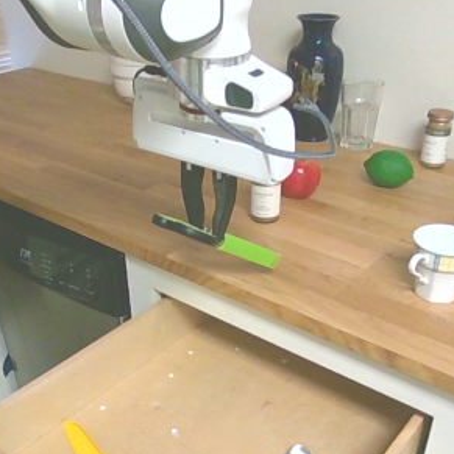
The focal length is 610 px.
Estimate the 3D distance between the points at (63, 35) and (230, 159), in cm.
20.5
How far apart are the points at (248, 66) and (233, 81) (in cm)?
3.7
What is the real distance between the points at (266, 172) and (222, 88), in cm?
9.6
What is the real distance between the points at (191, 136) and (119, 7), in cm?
19.2
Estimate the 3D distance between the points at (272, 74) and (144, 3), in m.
0.172
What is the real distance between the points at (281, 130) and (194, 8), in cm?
14.9
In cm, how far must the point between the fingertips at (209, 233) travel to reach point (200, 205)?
3.9
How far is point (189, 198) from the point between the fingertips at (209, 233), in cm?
5.1
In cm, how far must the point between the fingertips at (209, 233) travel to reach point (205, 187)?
5.7
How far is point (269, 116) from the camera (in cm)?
59.8
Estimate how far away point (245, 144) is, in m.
0.629
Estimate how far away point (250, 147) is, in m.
0.628
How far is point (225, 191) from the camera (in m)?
0.683
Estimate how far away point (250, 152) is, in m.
0.630
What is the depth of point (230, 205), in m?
0.711
